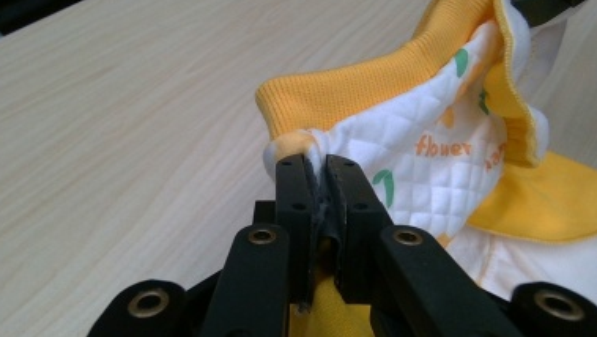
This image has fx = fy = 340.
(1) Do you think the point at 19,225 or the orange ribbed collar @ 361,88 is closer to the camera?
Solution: orange ribbed collar @ 361,88
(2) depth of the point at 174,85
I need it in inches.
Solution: 10.9
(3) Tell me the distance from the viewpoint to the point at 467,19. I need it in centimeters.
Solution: 12.6
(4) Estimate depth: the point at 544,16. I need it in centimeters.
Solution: 14.6
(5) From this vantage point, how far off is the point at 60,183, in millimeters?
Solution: 222
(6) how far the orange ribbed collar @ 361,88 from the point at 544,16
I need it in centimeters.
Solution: 10.2
